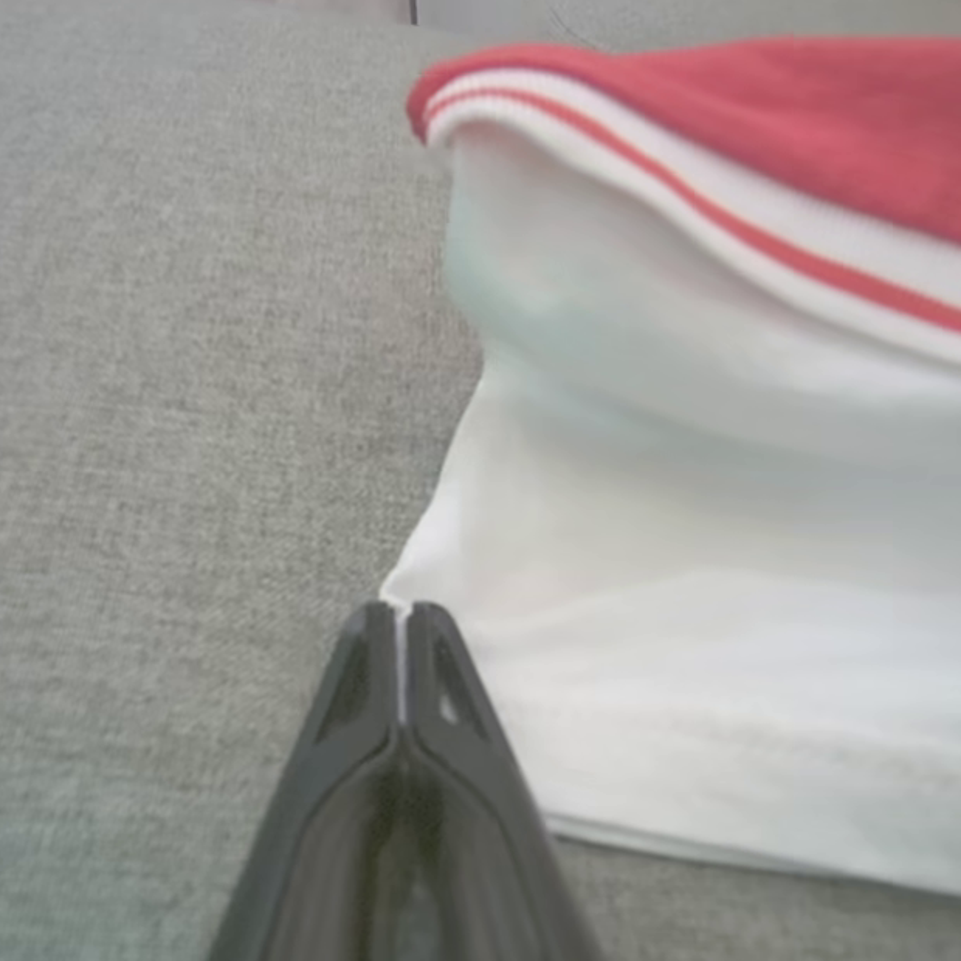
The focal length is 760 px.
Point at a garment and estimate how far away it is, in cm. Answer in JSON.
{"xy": [896, 546], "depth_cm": 10.5}
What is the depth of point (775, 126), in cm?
9.7
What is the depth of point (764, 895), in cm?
8.9
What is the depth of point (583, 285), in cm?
9.8
